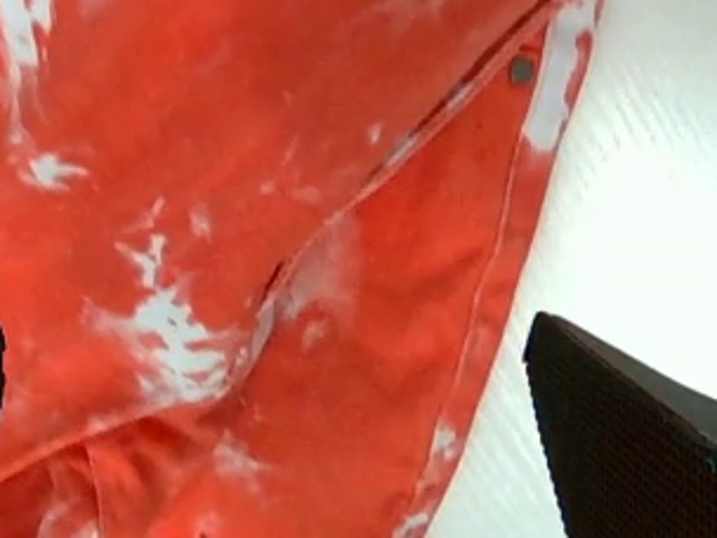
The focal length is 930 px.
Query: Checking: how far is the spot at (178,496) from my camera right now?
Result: 31.5 cm or so.
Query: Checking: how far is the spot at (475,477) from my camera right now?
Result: 31.6 cm or so.
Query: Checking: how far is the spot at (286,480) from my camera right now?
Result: 31.2 cm or so.
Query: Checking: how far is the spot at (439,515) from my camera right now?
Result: 32.1 cm or so.
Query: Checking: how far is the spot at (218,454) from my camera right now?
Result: 31.2 cm or so.
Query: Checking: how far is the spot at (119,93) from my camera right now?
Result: 23.6 cm or so.
